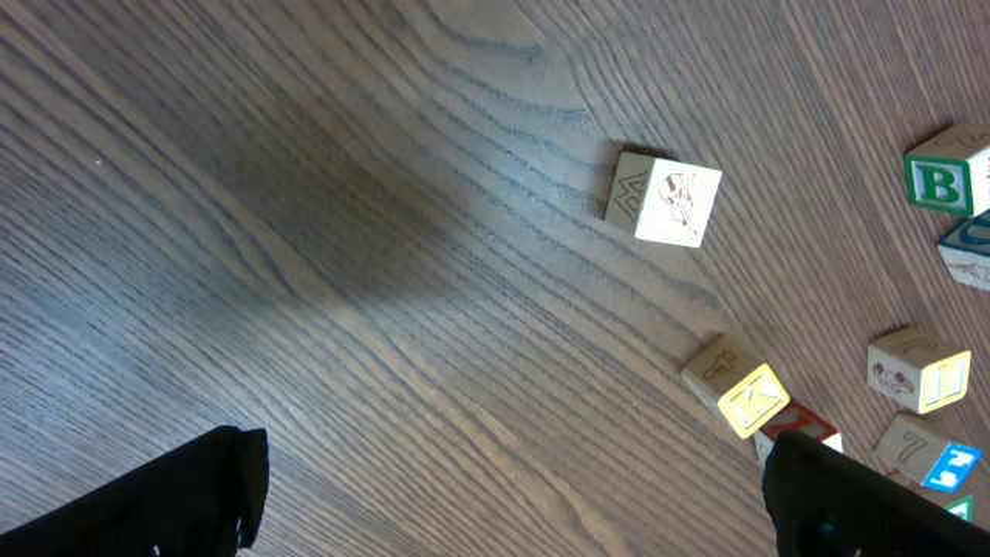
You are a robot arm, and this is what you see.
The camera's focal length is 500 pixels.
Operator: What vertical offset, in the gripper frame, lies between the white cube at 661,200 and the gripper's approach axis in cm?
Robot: 1.6cm up
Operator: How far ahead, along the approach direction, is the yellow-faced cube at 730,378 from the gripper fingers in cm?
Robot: about 11.5cm
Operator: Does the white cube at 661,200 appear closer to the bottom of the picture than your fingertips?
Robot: no
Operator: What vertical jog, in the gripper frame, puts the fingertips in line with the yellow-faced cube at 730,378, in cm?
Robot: 6.9cm down
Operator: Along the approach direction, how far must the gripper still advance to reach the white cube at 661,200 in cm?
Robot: about 11.0cm
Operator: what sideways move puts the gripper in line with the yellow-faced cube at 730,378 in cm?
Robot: 10.8cm to the right
